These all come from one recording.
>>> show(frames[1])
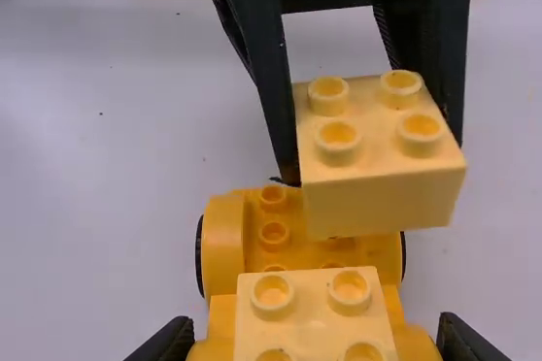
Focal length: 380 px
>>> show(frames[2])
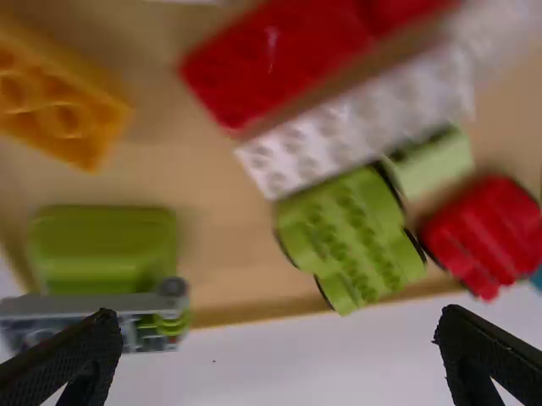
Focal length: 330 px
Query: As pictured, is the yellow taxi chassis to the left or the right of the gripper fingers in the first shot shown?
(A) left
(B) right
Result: A
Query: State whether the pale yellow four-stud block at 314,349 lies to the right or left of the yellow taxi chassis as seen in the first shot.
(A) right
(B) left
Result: A
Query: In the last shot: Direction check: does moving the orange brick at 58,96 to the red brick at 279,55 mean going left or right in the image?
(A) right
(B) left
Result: A
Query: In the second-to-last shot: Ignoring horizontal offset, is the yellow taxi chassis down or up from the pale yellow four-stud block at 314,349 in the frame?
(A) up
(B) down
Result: A
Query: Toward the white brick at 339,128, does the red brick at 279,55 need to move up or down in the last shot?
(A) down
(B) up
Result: A
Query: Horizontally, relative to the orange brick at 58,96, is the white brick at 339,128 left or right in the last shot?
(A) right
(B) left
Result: A
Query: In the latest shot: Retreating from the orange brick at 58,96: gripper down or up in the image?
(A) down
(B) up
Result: A
